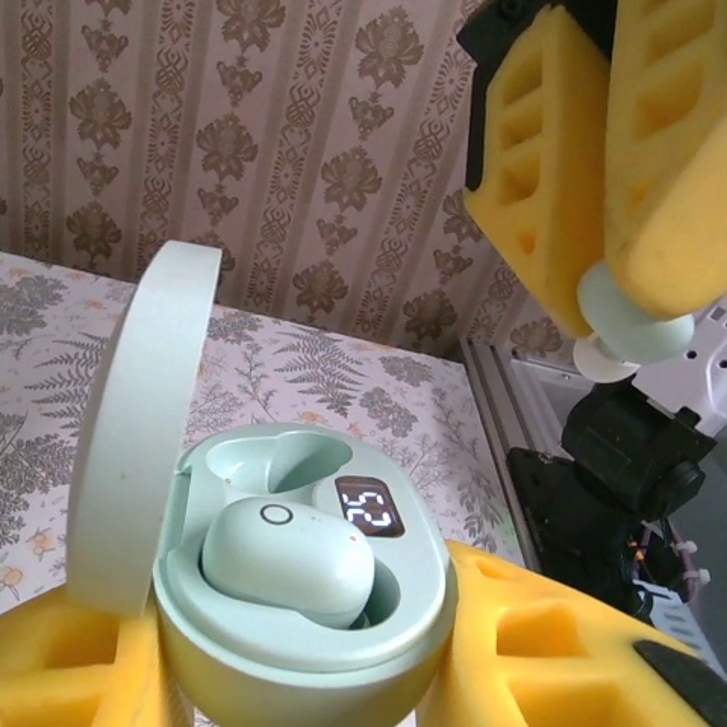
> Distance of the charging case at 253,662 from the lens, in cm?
6.2 cm or so.
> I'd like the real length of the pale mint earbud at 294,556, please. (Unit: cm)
2.1 cm end to end.
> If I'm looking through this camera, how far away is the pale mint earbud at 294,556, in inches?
I'd say 2.7 in.
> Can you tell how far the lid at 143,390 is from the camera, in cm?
Somewhere near 5.6 cm.
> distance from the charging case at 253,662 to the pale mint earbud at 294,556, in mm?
Roughly 12 mm.
